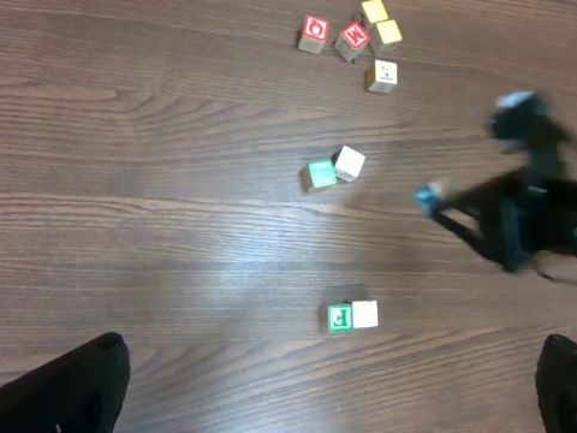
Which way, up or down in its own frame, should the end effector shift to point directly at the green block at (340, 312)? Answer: It's down.
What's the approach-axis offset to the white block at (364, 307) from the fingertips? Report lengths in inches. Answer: 11.5 in ahead.
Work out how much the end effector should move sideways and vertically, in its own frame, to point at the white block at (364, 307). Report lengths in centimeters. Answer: Shift 4.4 cm right and 22.2 cm down.
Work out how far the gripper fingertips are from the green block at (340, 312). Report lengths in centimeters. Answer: Around 35.9 cm, I'd say.
